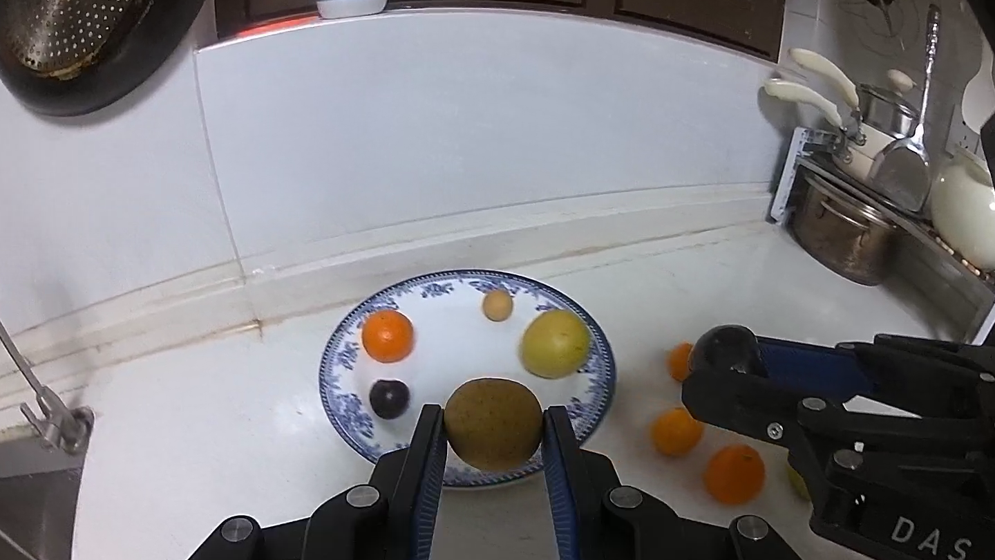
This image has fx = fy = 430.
<question>The yellow-green pear stays put; if you carried the dark plum there, would you move it right or left across the image?</question>
<answer>Right</answer>
<question>Based on the image, is the yellow-green pear less than 20 millimetres across? True or false?</question>
<answer>False</answer>
<question>What 3D move in camera directions (left/right, up/down, forward/back) takes the blue-and-white plate @ <340, 356> to the position of the yellow-green pear @ <555, 343>? In millimetres, please.</question>
<answer>159 millimetres to the right, 12 millimetres up, 22 millimetres back</answer>
<question>The blue-and-white plate @ <340, 356> doesn't move, so does the brown kiwi have to travel farther from the camera or closer to the camera to get to it?</question>
<answer>Farther</answer>
<question>Hey, can you tell me if the brown kiwi is wider than 10 millimetres? True or false?</question>
<answer>True</answer>
<question>which way does the brown kiwi need to move to get to the blue-and-white plate @ <340, 356>? left or right?</question>
<answer>Left</answer>
<question>Look at the small tan fruit @ <497, 304>: is the blue-and-white plate @ <340, 356> to its left or its right in the photo?</question>
<answer>Left</answer>
